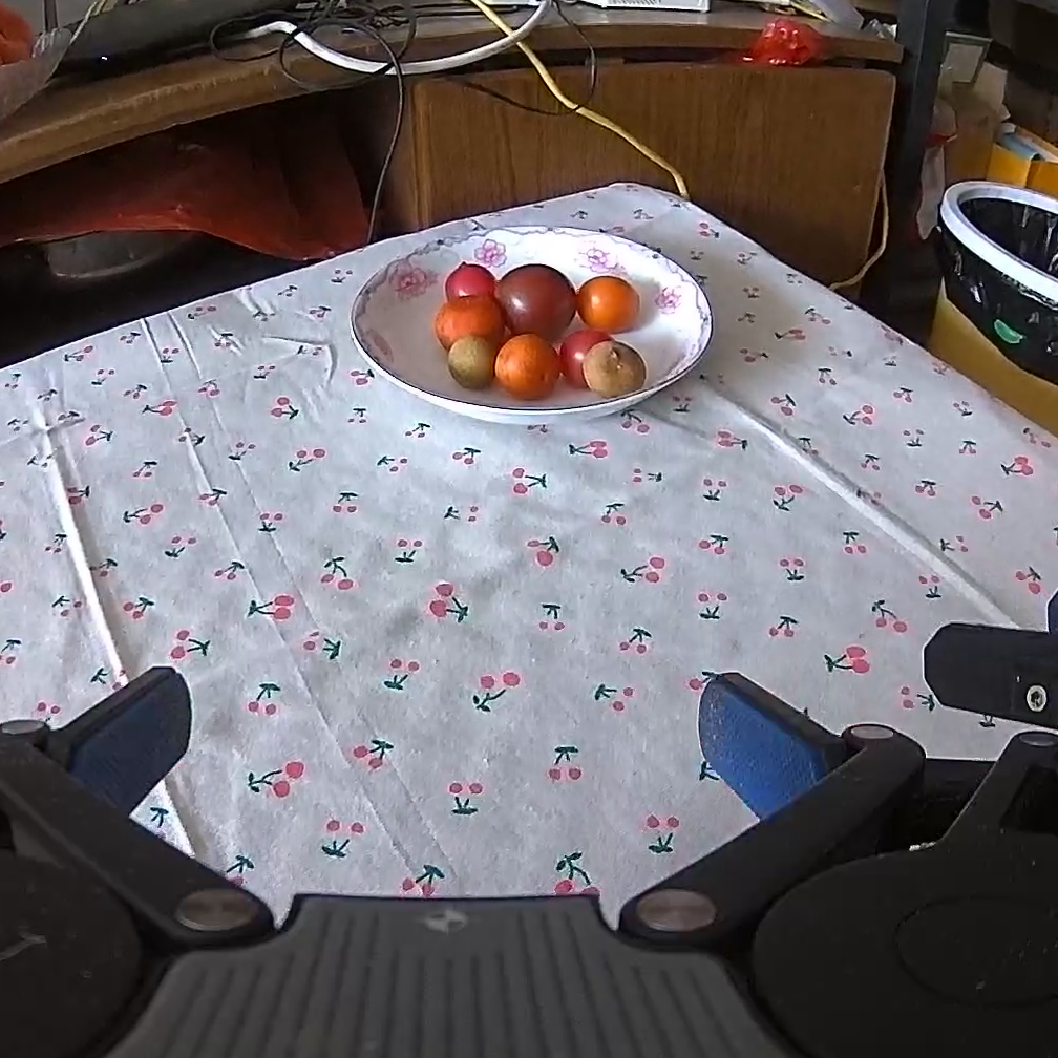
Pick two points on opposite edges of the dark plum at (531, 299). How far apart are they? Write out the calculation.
Actual size ≈ 4.0 cm
Edges: (495, 290), (575, 311)
Apparent size = √((575 − 495)² + (311 − 290)²) = 83 px
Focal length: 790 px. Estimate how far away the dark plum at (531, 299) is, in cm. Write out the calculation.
Depth = focal length × actual size / apparent size = 790 × 4.0 / 83 = 38.1 cm
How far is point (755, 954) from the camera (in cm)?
5.1
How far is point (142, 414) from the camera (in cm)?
36.7
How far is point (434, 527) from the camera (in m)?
0.309
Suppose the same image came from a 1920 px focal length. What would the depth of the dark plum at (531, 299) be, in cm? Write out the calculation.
Depth = focal length × actual size / apparent size = 1920 × 4.0 / 83 = 92.5 cm
